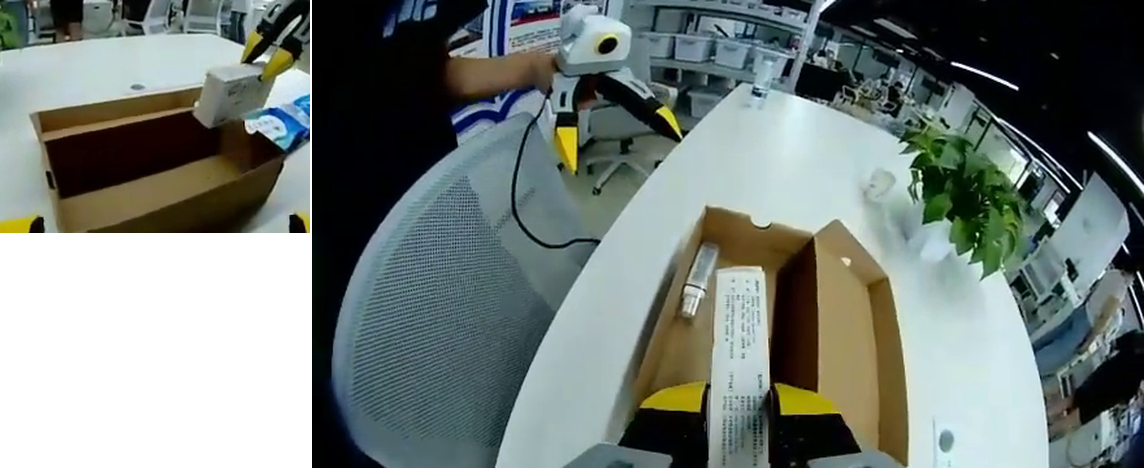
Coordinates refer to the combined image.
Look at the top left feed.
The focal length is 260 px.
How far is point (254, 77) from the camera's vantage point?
0.923 feet

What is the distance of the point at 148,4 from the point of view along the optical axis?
8.493 feet

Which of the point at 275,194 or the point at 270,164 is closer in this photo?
the point at 270,164

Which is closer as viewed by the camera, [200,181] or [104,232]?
[104,232]

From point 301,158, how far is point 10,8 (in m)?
2.736

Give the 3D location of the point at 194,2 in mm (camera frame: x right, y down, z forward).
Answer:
(474, -1393, 2920)

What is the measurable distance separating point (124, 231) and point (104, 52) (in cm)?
84.3

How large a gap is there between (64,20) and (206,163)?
2.756 metres

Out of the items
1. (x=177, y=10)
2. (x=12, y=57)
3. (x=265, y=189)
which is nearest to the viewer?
(x=265, y=189)

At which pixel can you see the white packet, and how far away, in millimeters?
[230, 96], 274 millimeters

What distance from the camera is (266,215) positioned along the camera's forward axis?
0.328 m

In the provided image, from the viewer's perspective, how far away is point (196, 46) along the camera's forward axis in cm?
111.8

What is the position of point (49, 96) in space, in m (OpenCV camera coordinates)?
(-0.275, -0.050, 0.624)

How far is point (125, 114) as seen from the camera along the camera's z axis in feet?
1.708

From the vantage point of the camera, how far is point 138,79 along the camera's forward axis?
0.744m

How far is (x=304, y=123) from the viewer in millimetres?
486

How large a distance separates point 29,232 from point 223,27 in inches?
162.14

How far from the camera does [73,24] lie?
8.951 ft
